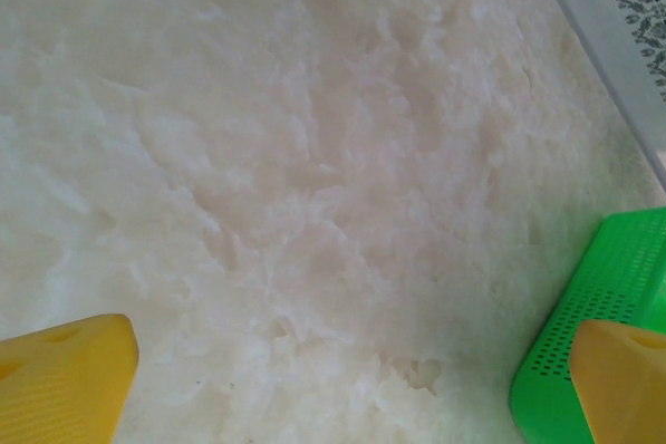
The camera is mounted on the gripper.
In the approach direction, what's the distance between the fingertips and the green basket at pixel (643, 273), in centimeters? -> 28
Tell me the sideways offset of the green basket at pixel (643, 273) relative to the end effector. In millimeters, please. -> 285 right
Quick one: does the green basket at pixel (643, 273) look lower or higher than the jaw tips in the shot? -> higher
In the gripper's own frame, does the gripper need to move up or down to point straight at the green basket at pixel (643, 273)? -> down
